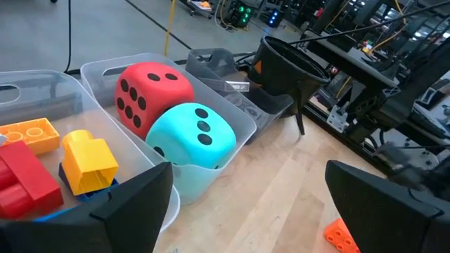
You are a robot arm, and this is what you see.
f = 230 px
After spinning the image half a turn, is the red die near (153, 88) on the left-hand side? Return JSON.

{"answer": "no"}

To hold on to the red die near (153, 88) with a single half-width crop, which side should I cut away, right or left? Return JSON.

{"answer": "right"}

